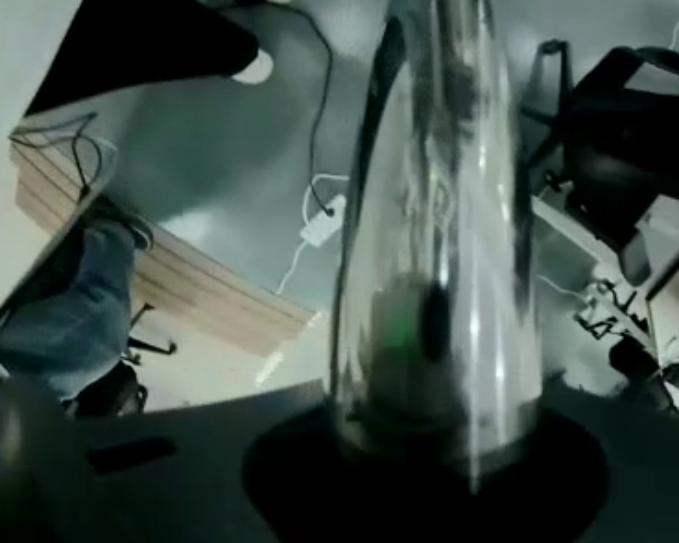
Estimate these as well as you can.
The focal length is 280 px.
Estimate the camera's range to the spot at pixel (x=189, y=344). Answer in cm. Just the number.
187.6

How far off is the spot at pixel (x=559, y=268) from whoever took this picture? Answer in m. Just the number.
1.343

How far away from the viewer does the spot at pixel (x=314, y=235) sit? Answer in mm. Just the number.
1100

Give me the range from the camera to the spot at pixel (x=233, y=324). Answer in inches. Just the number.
67.1

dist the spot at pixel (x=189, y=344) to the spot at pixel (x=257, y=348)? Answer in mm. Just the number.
471

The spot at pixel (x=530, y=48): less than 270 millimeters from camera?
no

